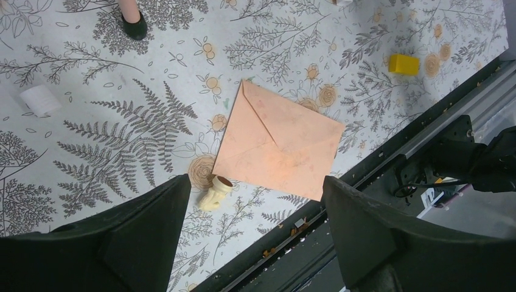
What lateral offset do the fingertips have to make up to be aligned with the yellow block at pixel x=403, y=64 in cm? Answer: right 21.7 cm
Project the fingertip-to-yellow block at pixel x=403, y=64 vector onto the approach axis: how long is it in cm? Answer: 26.4 cm
How far forward must the end effector still travel before its fingertips draw level with the envelope in cm? Answer: 13.5 cm
Say whether the arm needs to shift left or right to align with the envelope. Answer: right
